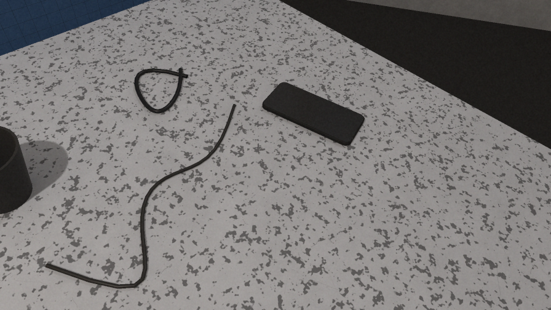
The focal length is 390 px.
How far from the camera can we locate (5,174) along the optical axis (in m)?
0.429

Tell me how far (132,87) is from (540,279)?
638 millimetres

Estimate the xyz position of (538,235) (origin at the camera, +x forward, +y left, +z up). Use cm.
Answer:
(52.2, -35.1, -10.8)

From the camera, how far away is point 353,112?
63.6cm

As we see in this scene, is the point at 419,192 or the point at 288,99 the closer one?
the point at 419,192

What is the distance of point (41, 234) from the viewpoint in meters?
0.460

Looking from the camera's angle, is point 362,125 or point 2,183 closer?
point 2,183

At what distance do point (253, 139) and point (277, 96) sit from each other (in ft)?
0.322

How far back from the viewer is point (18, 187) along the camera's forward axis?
1.508 ft

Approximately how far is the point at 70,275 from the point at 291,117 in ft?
1.199

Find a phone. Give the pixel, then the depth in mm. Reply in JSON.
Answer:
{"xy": [314, 113], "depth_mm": 626}

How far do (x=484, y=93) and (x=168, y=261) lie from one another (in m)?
2.183

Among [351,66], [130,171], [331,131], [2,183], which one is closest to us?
[2,183]

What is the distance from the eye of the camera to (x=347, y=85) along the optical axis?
0.694m

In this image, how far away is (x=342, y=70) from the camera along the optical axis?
0.721 meters

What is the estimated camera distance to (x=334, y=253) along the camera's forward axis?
0.478 metres

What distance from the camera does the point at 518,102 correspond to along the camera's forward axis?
2.135m

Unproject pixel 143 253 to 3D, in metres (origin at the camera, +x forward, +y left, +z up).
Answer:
(0.451, 0.152, -0.113)
